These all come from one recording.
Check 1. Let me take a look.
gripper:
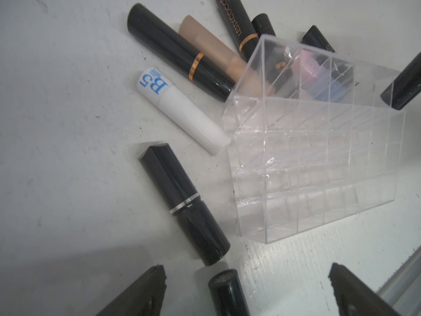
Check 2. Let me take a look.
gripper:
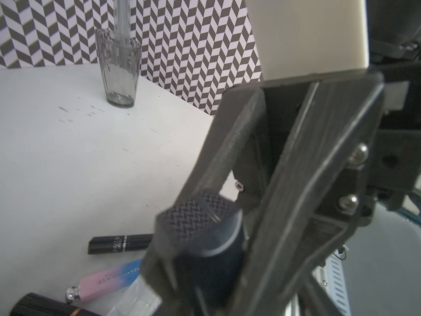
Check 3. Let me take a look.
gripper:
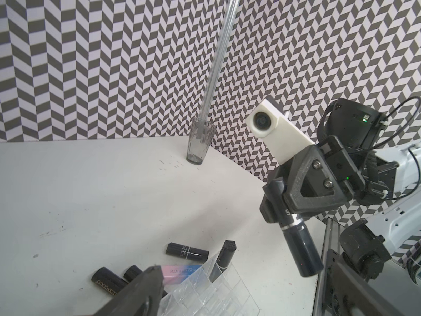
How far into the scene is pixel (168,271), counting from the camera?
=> 290 mm
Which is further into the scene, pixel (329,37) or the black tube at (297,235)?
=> pixel (329,37)
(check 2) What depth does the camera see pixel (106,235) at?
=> 270 mm
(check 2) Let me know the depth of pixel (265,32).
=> 86 mm
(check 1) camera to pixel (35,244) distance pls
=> 110 mm
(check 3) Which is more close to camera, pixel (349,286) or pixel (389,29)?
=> pixel (349,286)
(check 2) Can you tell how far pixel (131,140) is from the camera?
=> 429 mm
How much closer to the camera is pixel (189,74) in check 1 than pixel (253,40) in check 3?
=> 570 mm
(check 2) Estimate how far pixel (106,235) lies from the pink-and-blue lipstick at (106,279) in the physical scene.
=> 61 mm
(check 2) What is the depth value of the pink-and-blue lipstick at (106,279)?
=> 222 mm
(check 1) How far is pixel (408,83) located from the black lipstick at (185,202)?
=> 197 mm
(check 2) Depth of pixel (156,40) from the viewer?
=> 659 mm
